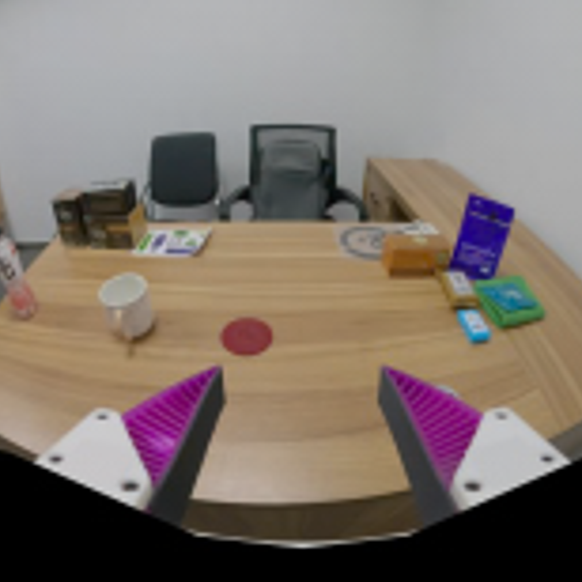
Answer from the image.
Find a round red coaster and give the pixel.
(x=247, y=330)
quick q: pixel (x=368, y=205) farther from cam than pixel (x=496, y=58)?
Yes
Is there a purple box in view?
Yes
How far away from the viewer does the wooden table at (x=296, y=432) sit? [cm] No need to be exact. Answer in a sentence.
It's about 43 cm away.
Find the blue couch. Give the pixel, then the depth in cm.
The camera can't see the blue couch from here.
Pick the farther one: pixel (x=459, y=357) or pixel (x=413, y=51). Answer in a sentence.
Pixel (x=413, y=51), it's more distant.
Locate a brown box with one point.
(x=413, y=247)
